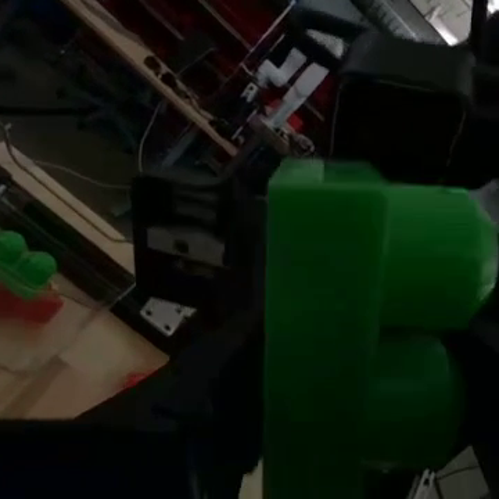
how far left right up down to get on the chunky green block seen at (383, 248)
No need to be exact. Write numbers in words.
Answer:
zero centimetres right, three centimetres up
